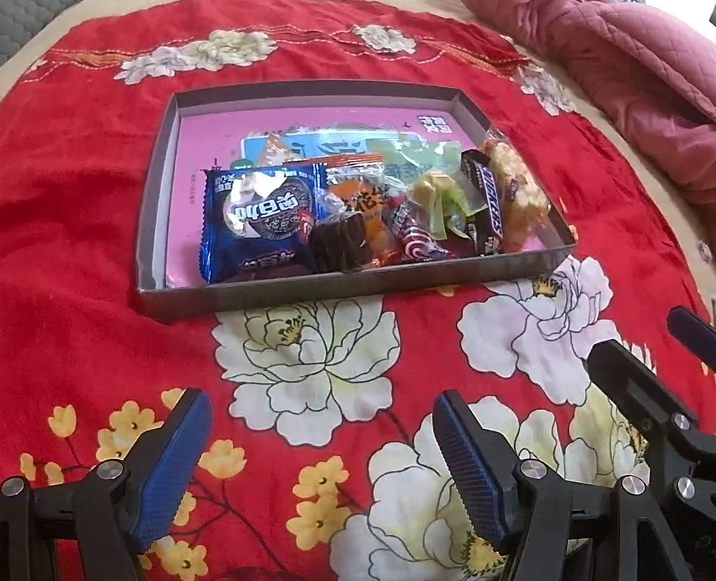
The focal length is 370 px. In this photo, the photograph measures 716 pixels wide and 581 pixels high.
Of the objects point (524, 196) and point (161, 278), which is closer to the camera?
point (161, 278)

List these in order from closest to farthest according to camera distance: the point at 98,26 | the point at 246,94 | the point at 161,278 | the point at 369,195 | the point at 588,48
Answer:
the point at 161,278, the point at 369,195, the point at 246,94, the point at 98,26, the point at 588,48

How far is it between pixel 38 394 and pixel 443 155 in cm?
30.7

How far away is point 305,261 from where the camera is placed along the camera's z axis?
0.644ft

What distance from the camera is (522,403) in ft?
0.680

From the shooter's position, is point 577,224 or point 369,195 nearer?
point 369,195

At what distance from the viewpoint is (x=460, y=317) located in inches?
9.22

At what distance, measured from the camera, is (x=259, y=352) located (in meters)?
0.201

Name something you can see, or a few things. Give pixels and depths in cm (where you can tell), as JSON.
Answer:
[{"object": "shallow grey tray", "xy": [334, 291], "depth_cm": 21.2}, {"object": "red floral cloth", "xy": [34, 259], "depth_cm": 19.8}, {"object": "puffed rice bar", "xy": [517, 187], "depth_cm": 24.4}, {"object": "blue cookie pack", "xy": [262, 223], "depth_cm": 18.3}, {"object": "bunched pink quilt", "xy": [664, 85]}]

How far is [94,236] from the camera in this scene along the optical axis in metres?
0.218

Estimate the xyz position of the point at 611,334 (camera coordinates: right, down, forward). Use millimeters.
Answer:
(203, 33, 243)

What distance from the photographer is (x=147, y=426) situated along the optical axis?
15.4cm

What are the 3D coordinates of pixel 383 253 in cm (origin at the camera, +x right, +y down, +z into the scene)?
(1.6, -2.3, 22.9)

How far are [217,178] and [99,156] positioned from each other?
162 mm

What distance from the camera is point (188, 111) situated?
0.297m

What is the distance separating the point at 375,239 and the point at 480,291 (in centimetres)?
8.4

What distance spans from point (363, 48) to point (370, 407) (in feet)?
1.467

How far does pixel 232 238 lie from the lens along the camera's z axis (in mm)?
179
